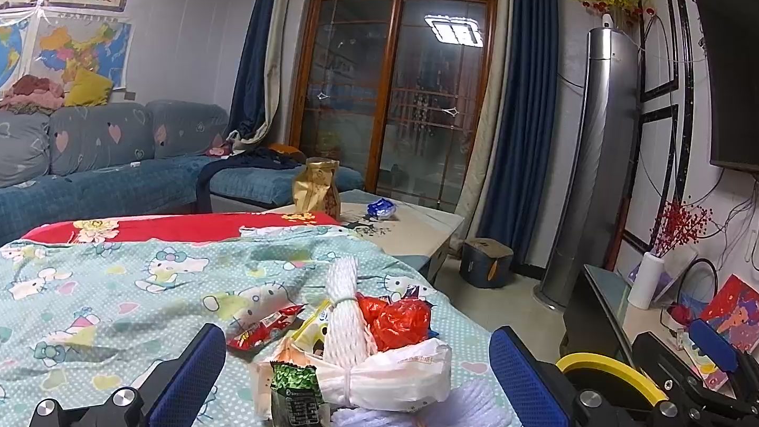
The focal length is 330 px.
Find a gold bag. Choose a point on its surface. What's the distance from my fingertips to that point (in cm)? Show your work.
Where the fingertips would meet: at (358, 324), depth ≈ 13.1 cm
Gold bag: at (315, 191), depth ≈ 117.4 cm
Forward = object depth - fingertip depth = 117.4 - 13.1 = 104.3 cm
Right of the fingertips ≈ -16.0 cm
Down from the fingertips ≈ -21.0 cm
Distance = √(forward² + right² + down²) = √(104.3² + (-16.0)² + (-21.0)²) = 107.6 cm
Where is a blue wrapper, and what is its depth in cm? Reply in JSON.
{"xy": [382, 208], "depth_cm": 144.7}
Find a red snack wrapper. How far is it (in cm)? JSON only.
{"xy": [280, 320], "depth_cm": 35.4}
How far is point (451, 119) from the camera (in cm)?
237.3
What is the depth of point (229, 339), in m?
0.312
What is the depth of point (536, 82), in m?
1.714
